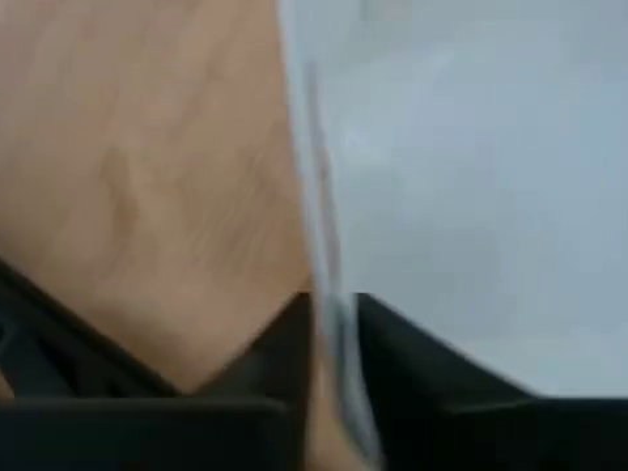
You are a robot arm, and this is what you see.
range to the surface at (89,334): 6.5 in
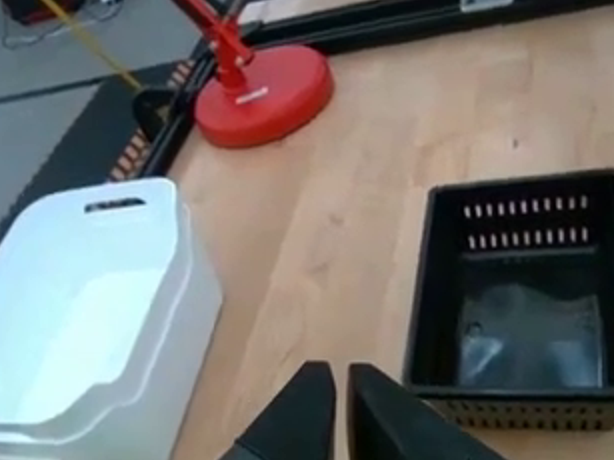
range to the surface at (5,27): 151.1 in
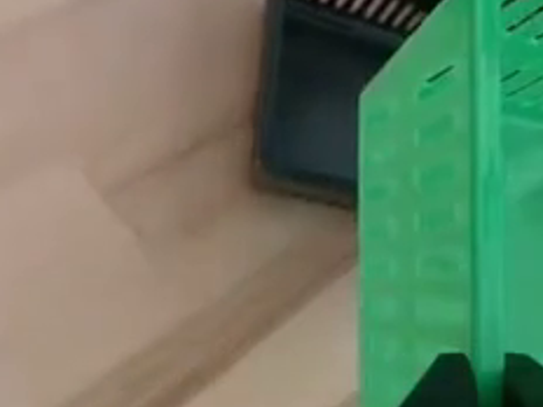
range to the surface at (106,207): 10.6 in
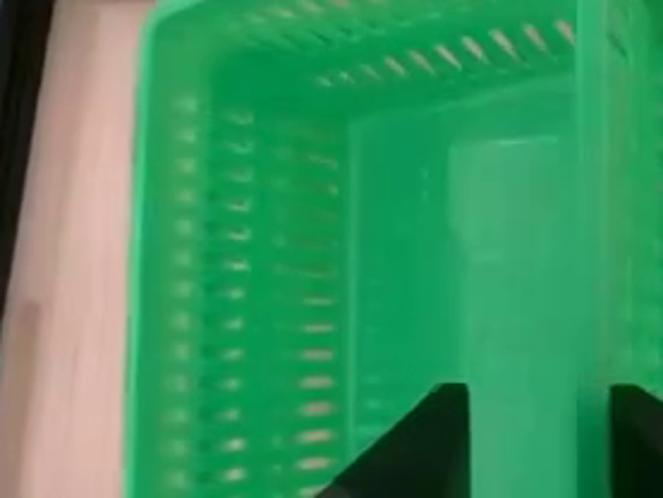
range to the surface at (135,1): 11.5 in
